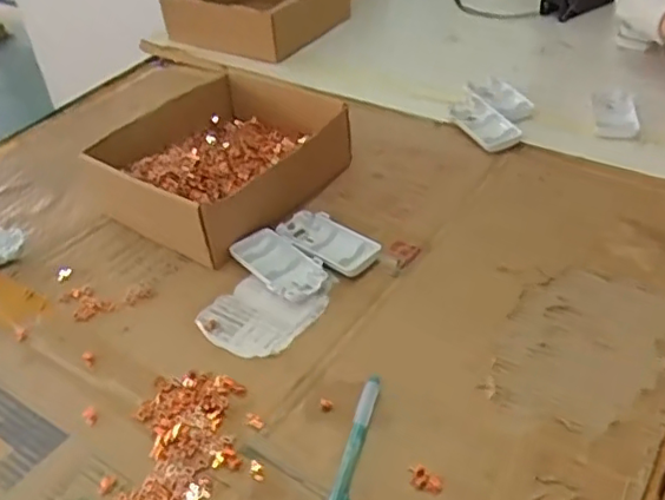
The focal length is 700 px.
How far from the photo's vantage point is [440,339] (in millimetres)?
541

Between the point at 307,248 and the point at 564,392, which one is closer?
the point at 564,392

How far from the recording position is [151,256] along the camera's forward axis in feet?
2.089

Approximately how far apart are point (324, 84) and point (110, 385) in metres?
0.477

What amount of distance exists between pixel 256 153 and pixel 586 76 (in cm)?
40.3

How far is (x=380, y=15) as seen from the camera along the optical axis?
0.965 m

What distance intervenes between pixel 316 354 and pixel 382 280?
0.098m

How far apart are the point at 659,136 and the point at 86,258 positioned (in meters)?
0.576

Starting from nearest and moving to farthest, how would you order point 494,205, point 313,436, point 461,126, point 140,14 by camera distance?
point 313,436 < point 494,205 < point 461,126 < point 140,14

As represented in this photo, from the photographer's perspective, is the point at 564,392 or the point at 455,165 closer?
the point at 564,392

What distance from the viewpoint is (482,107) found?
758 mm

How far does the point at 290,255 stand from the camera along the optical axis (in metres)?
0.610

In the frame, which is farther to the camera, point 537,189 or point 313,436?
point 537,189

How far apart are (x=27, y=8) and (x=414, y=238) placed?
41.01 inches

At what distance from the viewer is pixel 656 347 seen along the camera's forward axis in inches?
20.91

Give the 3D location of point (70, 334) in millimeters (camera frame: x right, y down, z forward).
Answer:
(-212, 68, 563)

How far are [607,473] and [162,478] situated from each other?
28.7 centimetres

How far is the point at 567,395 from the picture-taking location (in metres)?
0.496

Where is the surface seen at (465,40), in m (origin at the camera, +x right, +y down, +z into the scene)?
(0.174, -0.274, 0.913)

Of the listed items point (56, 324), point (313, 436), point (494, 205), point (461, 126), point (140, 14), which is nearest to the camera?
point (313, 436)

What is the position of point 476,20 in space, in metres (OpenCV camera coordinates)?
(0.198, -0.314, 0.955)

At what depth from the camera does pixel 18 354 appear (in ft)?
1.799

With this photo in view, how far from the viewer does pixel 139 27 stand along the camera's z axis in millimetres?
1274
